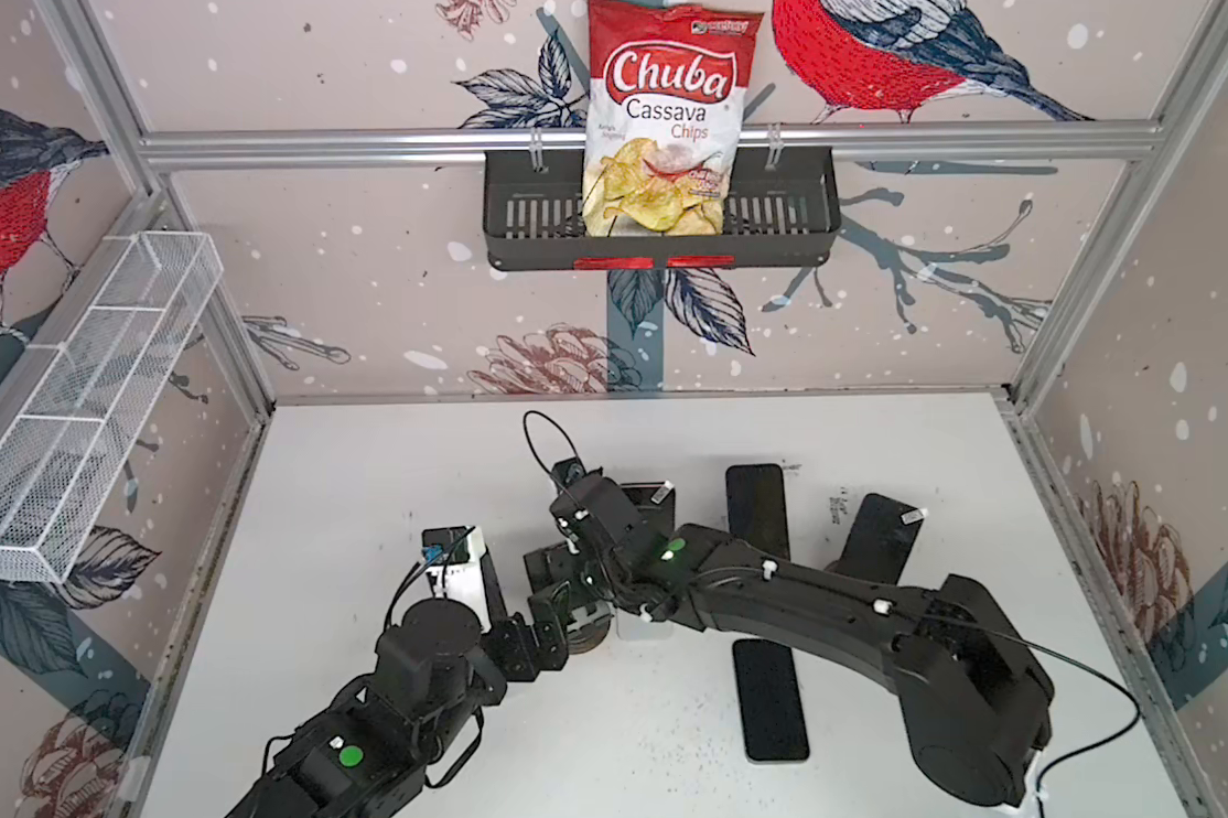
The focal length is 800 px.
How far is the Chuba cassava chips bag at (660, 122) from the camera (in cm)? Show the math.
Physical size ≈ 16.7 cm
Edges: (583, 116), (737, 129)
Size in the image = √((737 - 583)² + (129 - 116)²) = 155 px
Distance = focal length · physical size / size in the image = 800 · 16.7 / 155 = 86.2 cm
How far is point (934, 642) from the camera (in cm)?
54.3
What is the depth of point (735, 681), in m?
0.932
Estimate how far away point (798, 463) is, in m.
1.159
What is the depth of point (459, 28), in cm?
88.3
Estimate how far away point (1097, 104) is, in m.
0.930
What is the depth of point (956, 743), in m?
0.505
